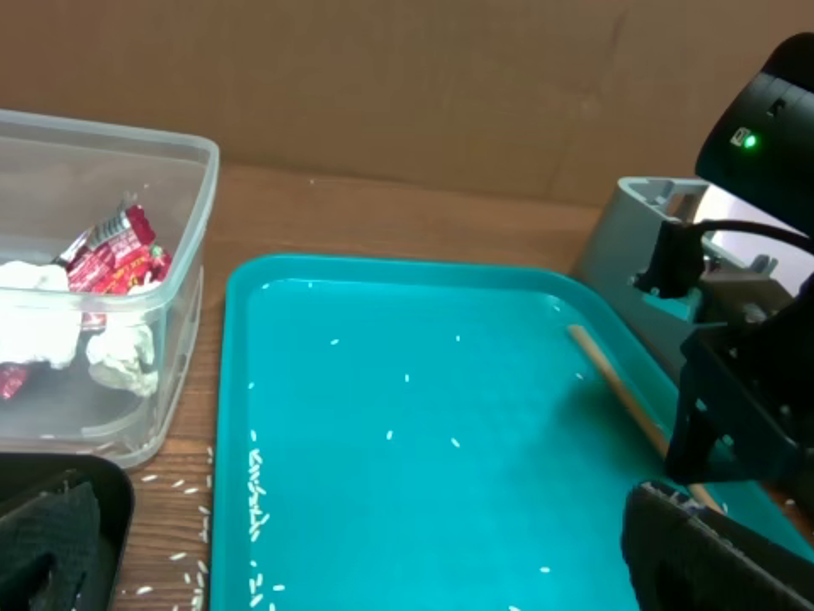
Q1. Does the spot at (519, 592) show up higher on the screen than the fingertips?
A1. no

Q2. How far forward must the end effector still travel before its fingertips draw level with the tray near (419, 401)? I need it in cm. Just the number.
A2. 21.1

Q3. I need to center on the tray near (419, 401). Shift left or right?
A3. right

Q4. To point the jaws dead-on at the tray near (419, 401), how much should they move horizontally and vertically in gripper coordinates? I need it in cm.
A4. 3.5 right, 13.0 down

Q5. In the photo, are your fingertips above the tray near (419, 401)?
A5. no

